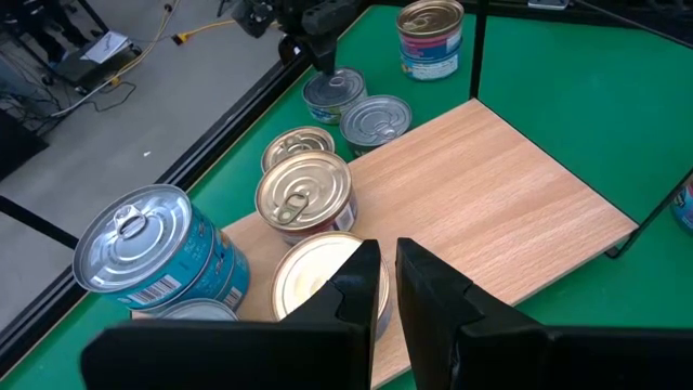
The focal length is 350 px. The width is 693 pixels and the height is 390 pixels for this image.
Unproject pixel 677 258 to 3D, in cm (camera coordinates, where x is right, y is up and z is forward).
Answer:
(27.0, -4.9, 28.6)

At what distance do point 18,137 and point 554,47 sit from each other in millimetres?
2745

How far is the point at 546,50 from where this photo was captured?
46.9 centimetres

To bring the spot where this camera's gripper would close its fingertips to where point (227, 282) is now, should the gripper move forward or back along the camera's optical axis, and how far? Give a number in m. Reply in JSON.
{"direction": "forward", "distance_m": 0.158}

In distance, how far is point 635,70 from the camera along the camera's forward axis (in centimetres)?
41.6

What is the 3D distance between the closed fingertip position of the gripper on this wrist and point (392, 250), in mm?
189

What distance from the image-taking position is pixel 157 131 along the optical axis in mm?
1921

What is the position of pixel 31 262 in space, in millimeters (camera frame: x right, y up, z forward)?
(-1437, -291, 1569)

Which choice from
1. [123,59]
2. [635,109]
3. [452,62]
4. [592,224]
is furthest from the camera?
[123,59]

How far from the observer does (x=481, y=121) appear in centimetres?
35.7

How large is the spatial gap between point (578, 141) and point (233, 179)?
0.406 meters

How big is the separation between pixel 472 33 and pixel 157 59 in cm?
254.3

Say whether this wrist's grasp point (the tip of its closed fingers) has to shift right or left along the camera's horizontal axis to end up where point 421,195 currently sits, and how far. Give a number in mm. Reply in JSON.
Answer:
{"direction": "right", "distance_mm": 56}

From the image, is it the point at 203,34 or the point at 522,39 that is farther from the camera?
the point at 203,34

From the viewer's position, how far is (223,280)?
0.863 ft

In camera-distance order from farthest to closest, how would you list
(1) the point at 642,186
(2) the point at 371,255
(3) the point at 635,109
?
(3) the point at 635,109 → (1) the point at 642,186 → (2) the point at 371,255

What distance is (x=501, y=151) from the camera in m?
0.331

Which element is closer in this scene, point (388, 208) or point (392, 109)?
point (388, 208)

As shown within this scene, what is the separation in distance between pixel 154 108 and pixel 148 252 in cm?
217.8

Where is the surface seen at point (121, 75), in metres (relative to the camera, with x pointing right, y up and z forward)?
(-1.571, 0.847, 2.392)

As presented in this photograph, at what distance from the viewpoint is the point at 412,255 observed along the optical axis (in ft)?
0.308

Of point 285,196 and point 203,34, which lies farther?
point 203,34

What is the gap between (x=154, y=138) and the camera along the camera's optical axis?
1.895 metres

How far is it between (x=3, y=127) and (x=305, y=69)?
2.387 meters

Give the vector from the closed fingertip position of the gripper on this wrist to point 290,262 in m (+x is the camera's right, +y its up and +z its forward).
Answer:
(-0.053, -0.028, 0.148)

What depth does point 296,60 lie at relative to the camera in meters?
0.565

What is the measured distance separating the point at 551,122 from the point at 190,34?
2.719 meters
